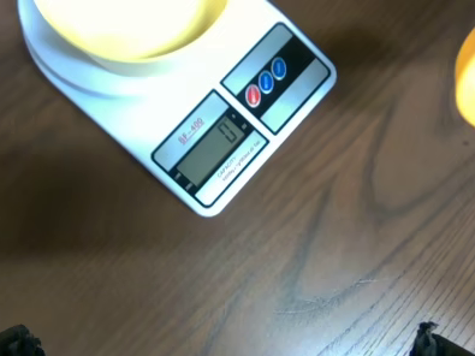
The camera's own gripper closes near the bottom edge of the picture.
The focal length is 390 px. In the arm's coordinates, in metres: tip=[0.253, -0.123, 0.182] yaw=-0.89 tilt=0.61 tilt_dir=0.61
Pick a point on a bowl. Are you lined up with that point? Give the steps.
Bowl: pixel (123, 25)
Going straight down, the gripper lands at: (214, 303)
Offset right in the image ≈ -0.064 m
Offset up in the image ≈ 0.186 m
Image right, in the arm's axes = (cos(yaw), sin(yaw)) = (cos(-0.89), sin(-0.89)) = (0.629, -0.777)
Image up, in the arm's axes = (-sin(yaw), cos(yaw)) = (0.777, 0.629)
Move = offset right * image right + offset up * image up = -0.064 * (0.629, -0.777) + 0.186 * (0.777, 0.629) = (0.104, 0.167) m
Target = tip + move = (0.253, -0.123) + (0.104, 0.167) = (0.357, 0.044) m
Distance to move = sqrt(0.104^2 + 0.167^2) = 0.197 m
Lined up (within 0.02 m)? 0.197 >= 0.02, so no
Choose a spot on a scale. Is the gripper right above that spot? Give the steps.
Scale: pixel (202, 134)
Going straight down, the gripper lands at: (214, 303)
Offset right in the image ≈ -0.010 m
Offset up in the image ≈ 0.118 m
Image right, in the arm's axes = (cos(yaw), sin(yaw)) = (cos(-0.89), sin(-0.89)) = (0.629, -0.777)
Image up, in the arm's axes = (-sin(yaw), cos(yaw)) = (0.777, 0.629)
Move = offset right * image right + offset up * image up = -0.010 * (0.629, -0.777) + 0.118 * (0.777, 0.629) = (0.085, 0.082) m
Target = tip + move = (0.253, -0.123) + (0.085, 0.082) = (0.338, -0.041) m
Distance to move = sqrt(0.085^2 + 0.082^2) = 0.118 m
Lined up (within 0.02 m)? 0.118 >= 0.02, so no
